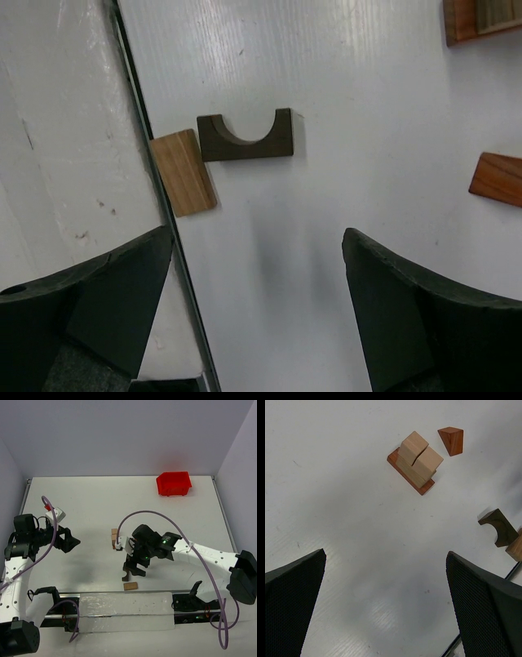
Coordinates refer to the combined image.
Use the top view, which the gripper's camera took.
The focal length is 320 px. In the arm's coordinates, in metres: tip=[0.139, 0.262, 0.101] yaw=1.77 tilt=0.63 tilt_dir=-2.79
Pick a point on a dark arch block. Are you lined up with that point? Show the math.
Dark arch block: at (247, 151)
Where the gripper would land if it went straight down: (275, 188)
Gap right in the picture ≈ -0.015 m
Gap up in the picture ≈ 0.030 m
Picture right, in the arm's axes = (cos(yaw), sin(yaw)) = (cos(1.77), sin(1.77)) = (-0.198, 0.980)
Picture up, in the arm's axes = (-sin(yaw), cos(yaw)) = (-0.980, -0.198)
Move = gap right · picture right + gap up · picture up = -0.015 · (-0.198, 0.980) + 0.030 · (-0.980, -0.198) = (-0.026, -0.021) m
Goal = tip + move = (0.139, 0.262) + (-0.026, -0.021) = (0.113, 0.241) m
Distance to move = √((-0.026)² + (-0.021)²) = 0.033 m
Lined up (within 0.02 m)? 0.033 ≥ 0.02, so no
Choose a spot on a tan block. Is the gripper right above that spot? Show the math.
Tan block: at (183, 171)
Where the gripper would land if it went straight down: (275, 188)
Gap right in the picture ≈ -0.064 m
Gap up in the picture ≈ 0.013 m
Picture right, in the arm's axes = (cos(yaw), sin(yaw)) = (cos(1.77), sin(1.77)) = (-0.198, 0.980)
Picture up, in the arm's axes = (-sin(yaw), cos(yaw)) = (-0.980, -0.198)
Move = gap right · picture right + gap up · picture up = -0.064 · (-0.198, 0.980) + 0.013 · (-0.980, -0.198) = (0.000, -0.065) m
Goal = tip + move = (0.139, 0.262) + (0.000, -0.065) = (0.139, 0.197) m
Distance to move = √(0.000² + (-0.065)²) = 0.065 m
Lined up (within 0.02 m)? 0.065 ≥ 0.02, so no
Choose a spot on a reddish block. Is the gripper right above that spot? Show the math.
Reddish block: at (498, 178)
Where the gripper would land if it went straight down: (275, 188)
Gap right in the picture ≈ 0.148 m
Gap up in the picture ≈ 0.013 m
Picture right, in the arm's axes = (cos(yaw), sin(yaw)) = (cos(1.77), sin(1.77)) = (-0.198, 0.980)
Picture up, in the arm's axes = (-sin(yaw), cos(yaw)) = (-0.980, -0.198)
Move = gap right · picture right + gap up · picture up = 0.148 · (-0.198, 0.980) + 0.013 · (-0.980, -0.198) = (-0.042, 0.142) m
Goal = tip + move = (0.139, 0.262) + (-0.042, 0.142) = (0.097, 0.404) m
Distance to move = √((-0.042)² + 0.142²) = 0.148 m
Lined up (within 0.02 m)? 0.148 ≥ 0.02, so no
